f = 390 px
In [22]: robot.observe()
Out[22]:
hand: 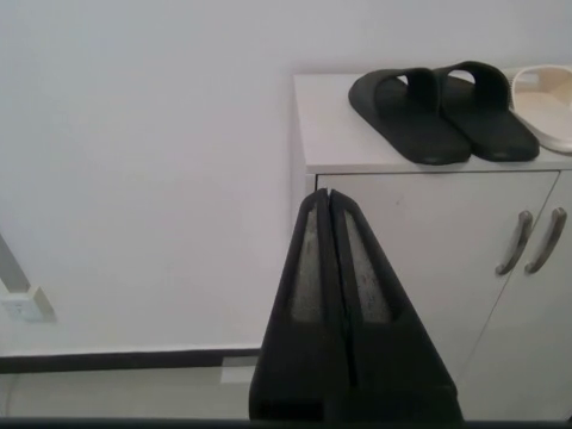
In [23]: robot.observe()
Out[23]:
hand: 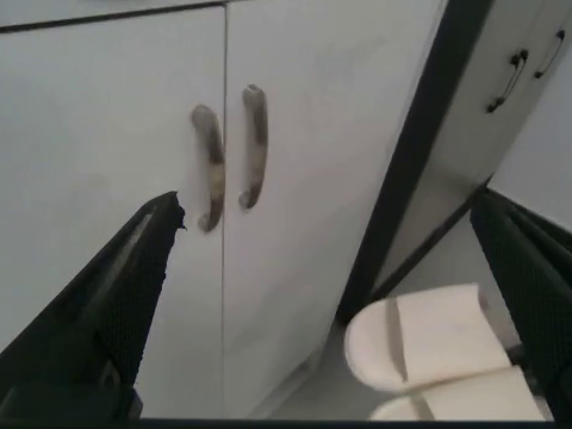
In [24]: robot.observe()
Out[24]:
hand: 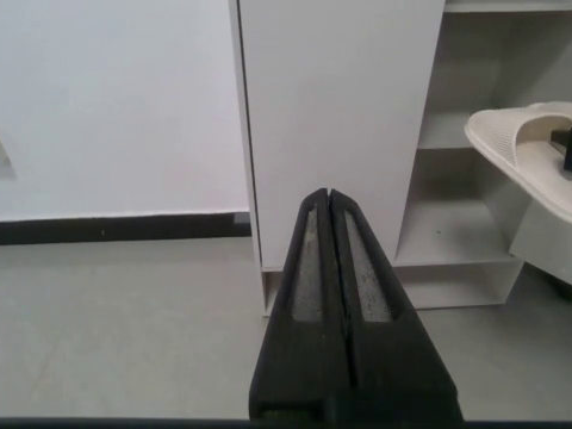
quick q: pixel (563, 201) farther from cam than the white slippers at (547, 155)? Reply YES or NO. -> NO
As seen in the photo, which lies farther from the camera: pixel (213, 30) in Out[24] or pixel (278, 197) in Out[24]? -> Pixel (213, 30) in Out[24]
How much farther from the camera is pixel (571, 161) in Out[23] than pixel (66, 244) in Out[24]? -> 35.4 centimeters
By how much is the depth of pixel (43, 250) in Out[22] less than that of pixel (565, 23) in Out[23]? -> 25.0 centimeters
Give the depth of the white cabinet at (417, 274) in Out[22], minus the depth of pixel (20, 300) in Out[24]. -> -31.9 centimeters
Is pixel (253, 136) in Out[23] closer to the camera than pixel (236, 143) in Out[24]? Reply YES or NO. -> YES
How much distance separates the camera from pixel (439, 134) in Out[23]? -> Roughly 64.6 centimeters
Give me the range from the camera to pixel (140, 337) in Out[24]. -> Roughly 64.0 centimeters
